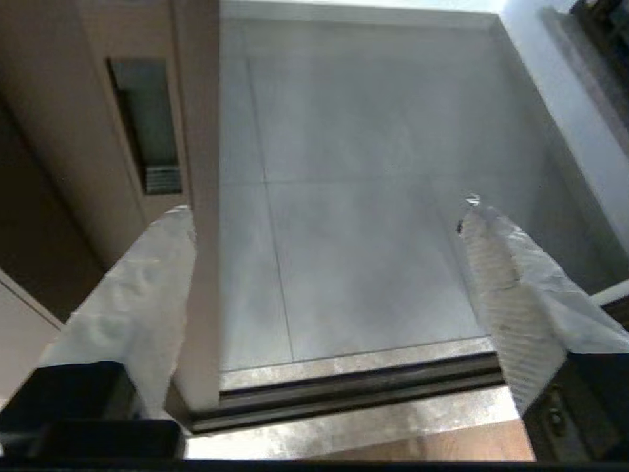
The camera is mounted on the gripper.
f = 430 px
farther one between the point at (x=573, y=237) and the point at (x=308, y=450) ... the point at (x=573, y=237)
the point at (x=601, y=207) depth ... 1.61 meters
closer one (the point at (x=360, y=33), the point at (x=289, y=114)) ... the point at (x=289, y=114)
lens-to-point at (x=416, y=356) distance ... 1.28 meters
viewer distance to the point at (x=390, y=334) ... 1.29 meters
